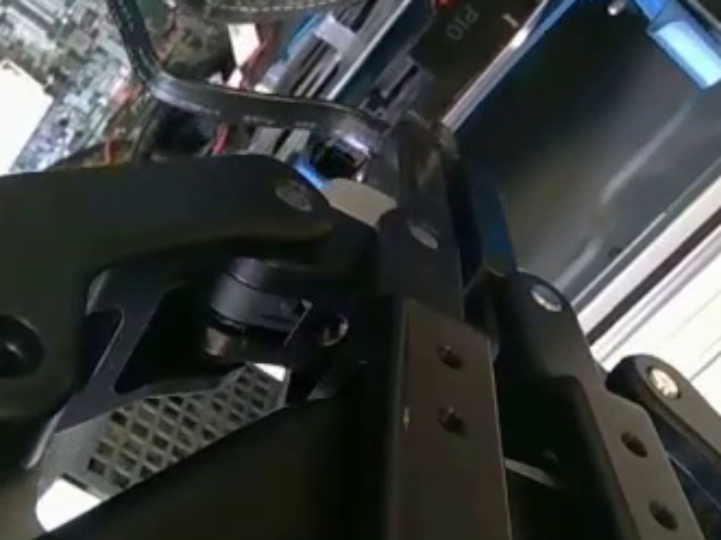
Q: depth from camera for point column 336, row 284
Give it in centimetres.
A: 11.1
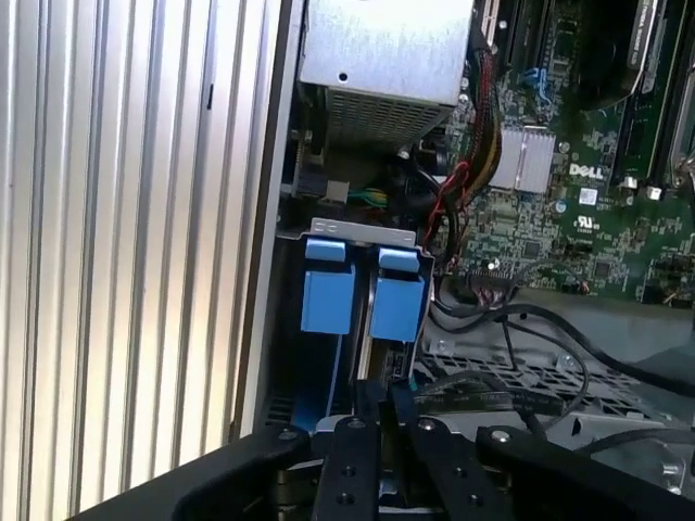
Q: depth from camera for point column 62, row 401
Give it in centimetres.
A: 33.6
